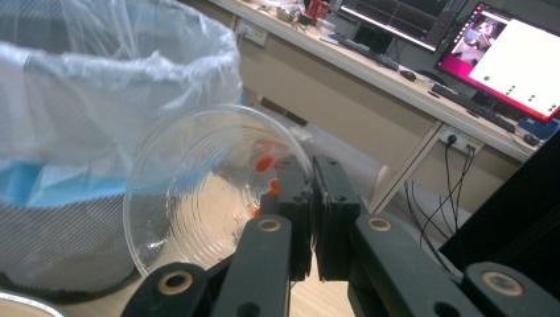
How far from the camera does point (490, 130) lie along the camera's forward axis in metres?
1.301

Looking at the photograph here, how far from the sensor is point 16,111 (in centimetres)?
13.8

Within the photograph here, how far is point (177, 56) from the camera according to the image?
0.315 meters

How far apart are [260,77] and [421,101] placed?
0.856 metres

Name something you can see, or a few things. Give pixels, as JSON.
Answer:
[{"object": "clear plastic cup", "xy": [211, 192]}]

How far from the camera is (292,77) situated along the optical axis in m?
1.568

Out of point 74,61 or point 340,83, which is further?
point 340,83

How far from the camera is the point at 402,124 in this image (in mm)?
1432

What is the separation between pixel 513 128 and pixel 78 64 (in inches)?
71.44

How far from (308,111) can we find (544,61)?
117.5cm

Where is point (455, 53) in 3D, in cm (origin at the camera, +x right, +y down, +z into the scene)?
(95.7, -57.2, 155.4)

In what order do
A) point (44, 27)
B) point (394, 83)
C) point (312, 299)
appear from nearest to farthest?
point (44, 27) < point (312, 299) < point (394, 83)

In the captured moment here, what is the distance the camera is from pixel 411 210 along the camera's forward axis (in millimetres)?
1884

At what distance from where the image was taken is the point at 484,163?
134.1cm

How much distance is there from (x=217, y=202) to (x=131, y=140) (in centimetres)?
6.3

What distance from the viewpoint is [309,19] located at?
1.608 m

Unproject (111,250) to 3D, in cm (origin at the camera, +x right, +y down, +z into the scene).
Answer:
(-15.7, 8.6, 26.6)

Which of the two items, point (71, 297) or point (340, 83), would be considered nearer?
point (71, 297)
